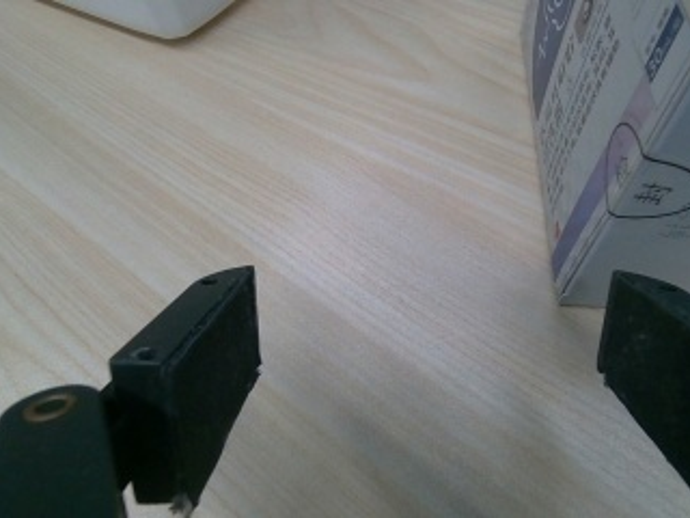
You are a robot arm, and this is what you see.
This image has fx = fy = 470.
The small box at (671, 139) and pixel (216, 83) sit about 17 centimeters from each other.
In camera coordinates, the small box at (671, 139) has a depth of 8 centimeters.
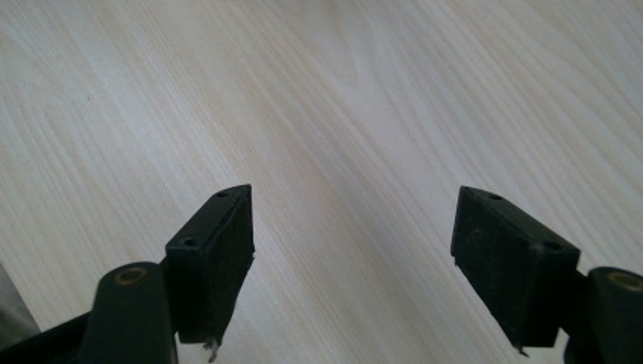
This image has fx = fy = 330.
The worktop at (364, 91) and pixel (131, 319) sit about 18 centimeters from each other.
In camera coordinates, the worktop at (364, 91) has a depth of 20 centimeters.
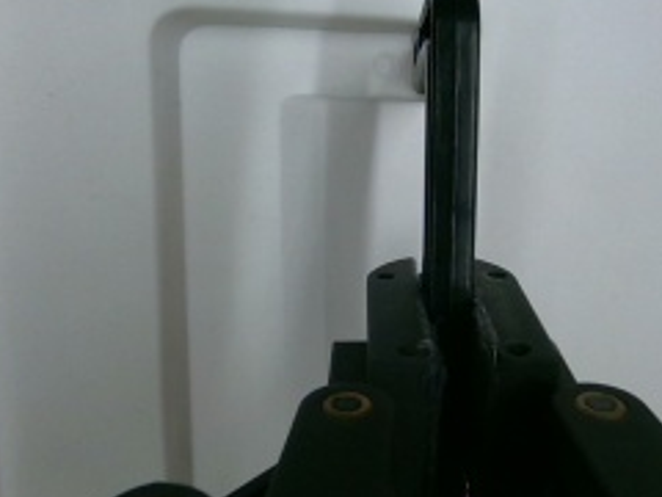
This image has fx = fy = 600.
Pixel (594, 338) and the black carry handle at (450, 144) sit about 23 centimeters from each other.
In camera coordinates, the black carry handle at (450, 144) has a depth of 9 centimeters.
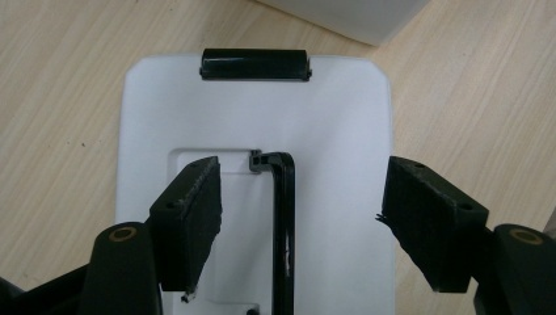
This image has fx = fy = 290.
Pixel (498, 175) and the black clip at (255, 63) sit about 19 centimeters from each other.
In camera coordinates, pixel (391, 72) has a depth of 21 centimeters.
